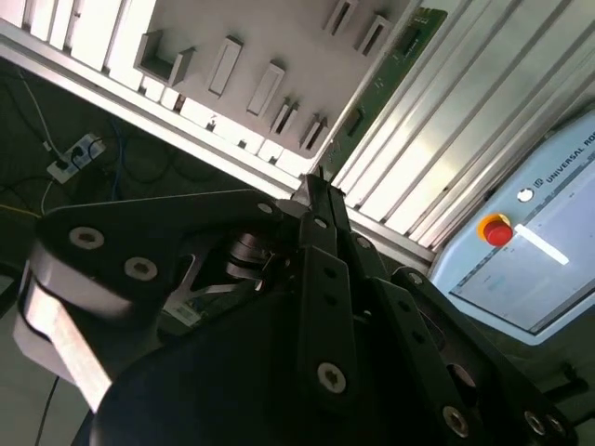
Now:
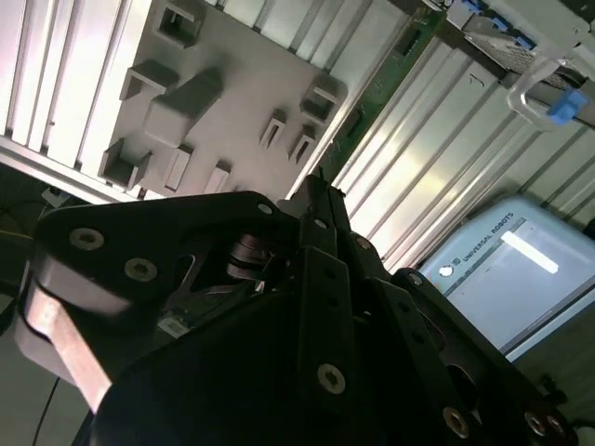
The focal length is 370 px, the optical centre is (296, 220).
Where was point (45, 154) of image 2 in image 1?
[68, 54]
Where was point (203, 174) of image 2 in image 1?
[252, 76]
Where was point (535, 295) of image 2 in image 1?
out of view
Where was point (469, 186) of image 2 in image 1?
[554, 94]
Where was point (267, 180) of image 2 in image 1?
[326, 85]
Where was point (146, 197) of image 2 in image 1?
[184, 110]
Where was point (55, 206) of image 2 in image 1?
[61, 182]
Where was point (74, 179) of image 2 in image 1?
[102, 87]
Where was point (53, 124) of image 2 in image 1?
[78, 16]
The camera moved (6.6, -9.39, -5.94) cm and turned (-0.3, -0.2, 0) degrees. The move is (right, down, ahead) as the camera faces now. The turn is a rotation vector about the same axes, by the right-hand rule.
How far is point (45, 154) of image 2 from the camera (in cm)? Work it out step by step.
Same point in image 1: (68, 54)
Lens distortion: small
Without the rotation = (68, 54) rotated by (0.3, 0.2, 0) degrees = (69, 52)
Shift in y = 52 − 154 = -102 px
Pixels from centre = 52 − 220 = -168 px
Depth = (focal length × move down − pixels from centre × move ahead) ÷ shift = (370 × (-9.39) − (-168) × (-5.94)) ÷ (-102) = (-3474.3 − 997.92) ÷ (-102) = -4472.22 ÷ (-102) = 43.8 cm
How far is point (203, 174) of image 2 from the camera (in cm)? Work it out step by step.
Same point in image 1: (252, 76)
Lens distortion: small
Without the rotation = (252, 76) rotated by (0.3, 0.2, 0) degrees = (253, 74)
Shift in y = 74 − 174 = -100 px
Pixels from centre = 74 − 220 = -146 px
Depth = (focal length × move down − pixels from centre × move ahead) ÷ shift = (370 × (-9.39) − (-146) × (-5.94)) ÷ (-100) = (-3474.3 − 867.24) ÷ (-100) = -4341.54 ÷ (-100) = 43.4 cm
